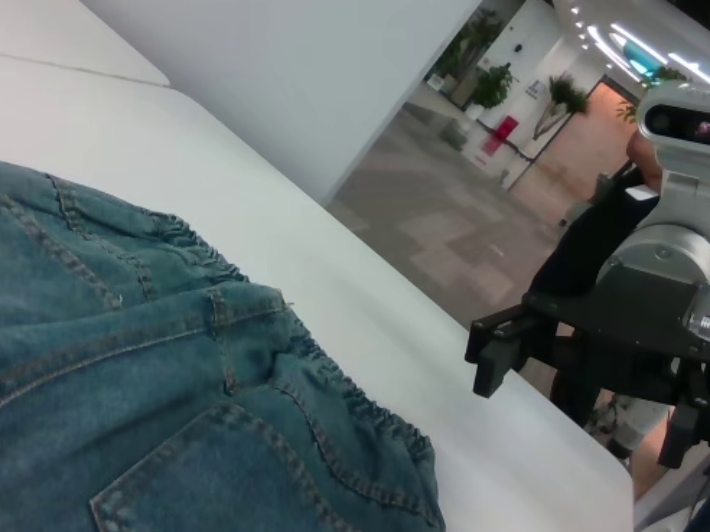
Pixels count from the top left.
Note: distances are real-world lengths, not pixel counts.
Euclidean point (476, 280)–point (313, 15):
8.9 feet
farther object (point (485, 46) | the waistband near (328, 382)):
Point (485, 46)
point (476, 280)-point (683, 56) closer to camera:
Point (476, 280)
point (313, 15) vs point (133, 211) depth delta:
1.3 feet
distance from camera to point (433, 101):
18.2 feet
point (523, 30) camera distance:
17.5 feet
